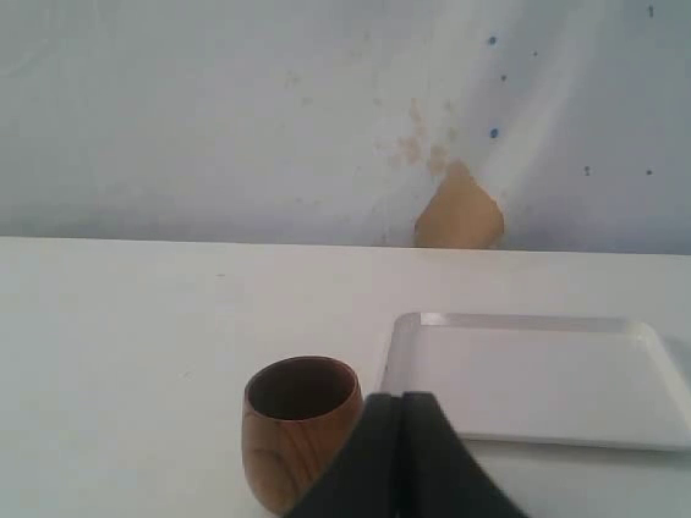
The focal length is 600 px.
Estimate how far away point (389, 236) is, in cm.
77.5
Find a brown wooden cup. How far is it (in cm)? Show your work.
Location: (301, 429)
Opposite edges: (247, 480), (335, 359)
Span in pixels = √((335 - 247)² + (480 - 359)²) = 150 px
Physical span ≈ 8.6 cm
Distance from the camera = focal length × physical span / span in pixels = 600 × 8.6 / 150 = 34.4 cm
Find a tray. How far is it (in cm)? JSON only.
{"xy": [550, 379], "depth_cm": 48.4}
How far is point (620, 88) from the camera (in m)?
0.678
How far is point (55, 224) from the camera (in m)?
0.820
